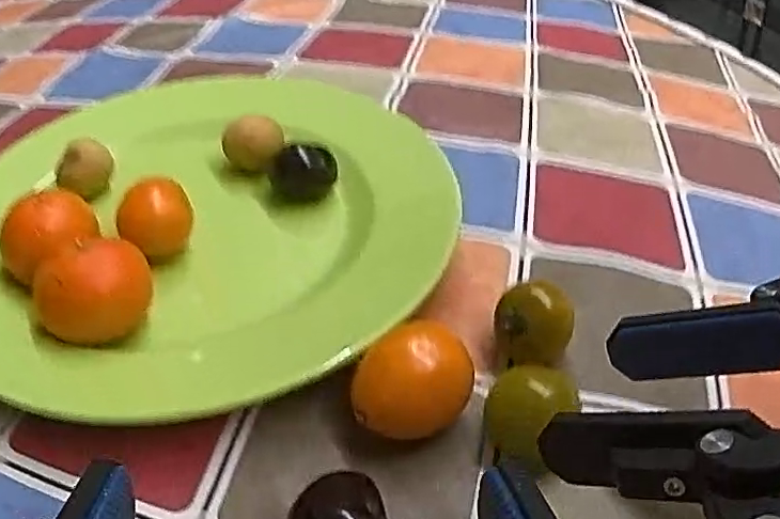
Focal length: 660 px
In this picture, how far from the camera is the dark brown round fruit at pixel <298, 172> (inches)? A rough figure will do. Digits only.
10
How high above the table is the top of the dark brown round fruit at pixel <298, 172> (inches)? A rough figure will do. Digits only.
1
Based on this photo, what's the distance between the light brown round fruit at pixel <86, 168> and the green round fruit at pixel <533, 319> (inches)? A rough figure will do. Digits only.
8
